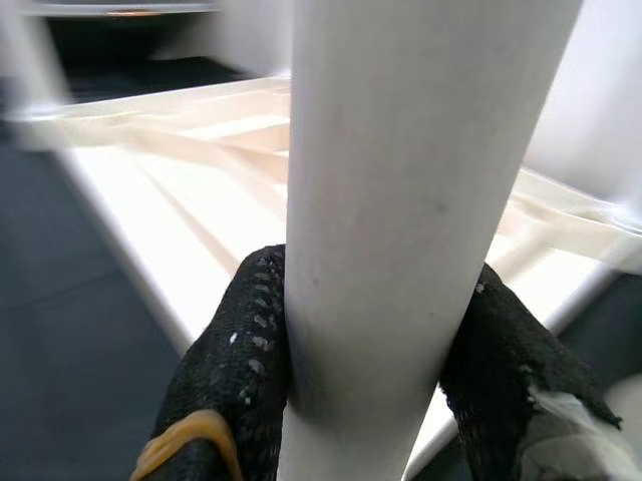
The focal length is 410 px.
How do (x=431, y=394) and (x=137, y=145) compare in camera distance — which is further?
(x=137, y=145)

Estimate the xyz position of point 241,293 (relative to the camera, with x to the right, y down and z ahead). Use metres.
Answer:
(-0.014, 0.010, 0.072)

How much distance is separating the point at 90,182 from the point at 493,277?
0.331 metres

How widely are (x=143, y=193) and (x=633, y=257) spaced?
371mm

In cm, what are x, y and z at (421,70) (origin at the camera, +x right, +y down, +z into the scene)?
(1.2, -2.0, 4.8)

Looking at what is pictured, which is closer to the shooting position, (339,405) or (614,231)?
(339,405)

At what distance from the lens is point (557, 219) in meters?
0.322

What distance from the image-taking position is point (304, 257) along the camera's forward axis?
0.200 feet

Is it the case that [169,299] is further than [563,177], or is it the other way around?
[563,177]

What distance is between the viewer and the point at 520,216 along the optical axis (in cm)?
32.4

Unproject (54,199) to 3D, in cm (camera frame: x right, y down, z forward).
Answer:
(-19.7, -2.7, 30.1)

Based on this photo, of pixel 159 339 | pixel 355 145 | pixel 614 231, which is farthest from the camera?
pixel 614 231

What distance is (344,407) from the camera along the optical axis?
72 millimetres

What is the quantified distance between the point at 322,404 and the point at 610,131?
39.8 centimetres

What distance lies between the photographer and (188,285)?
24.0 cm

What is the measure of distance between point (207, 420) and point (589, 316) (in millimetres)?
264

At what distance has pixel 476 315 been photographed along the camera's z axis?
69 mm

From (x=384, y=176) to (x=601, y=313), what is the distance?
0.262 m

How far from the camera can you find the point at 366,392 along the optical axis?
0.069 m

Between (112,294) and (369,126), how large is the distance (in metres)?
0.223

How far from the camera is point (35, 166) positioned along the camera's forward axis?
13.19 inches

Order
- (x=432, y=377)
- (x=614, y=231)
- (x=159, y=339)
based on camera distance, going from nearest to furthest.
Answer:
1. (x=432, y=377)
2. (x=159, y=339)
3. (x=614, y=231)

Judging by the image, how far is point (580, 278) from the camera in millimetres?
274
